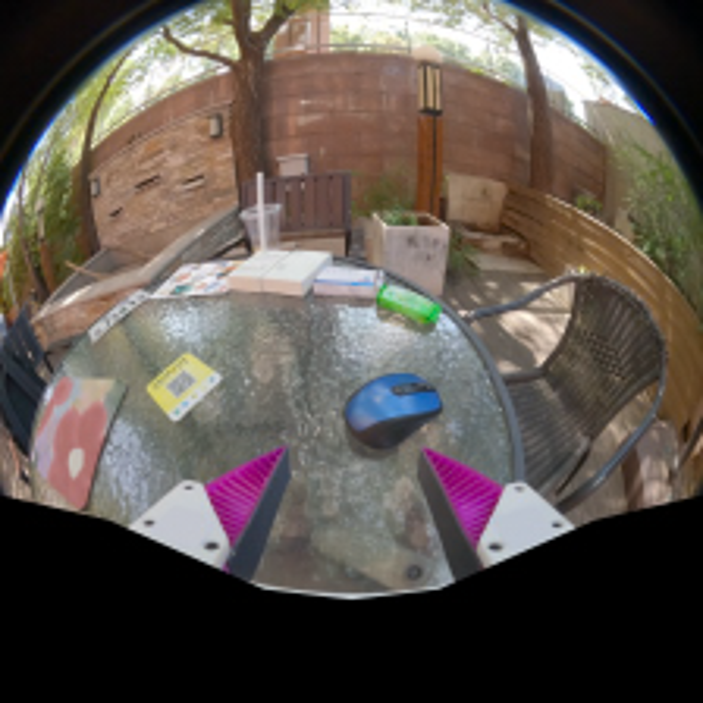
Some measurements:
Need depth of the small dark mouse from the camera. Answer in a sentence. The small dark mouse sits 22.1 cm from the camera.
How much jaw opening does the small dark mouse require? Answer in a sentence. The small dark mouse is roughly 5.5 cm across.
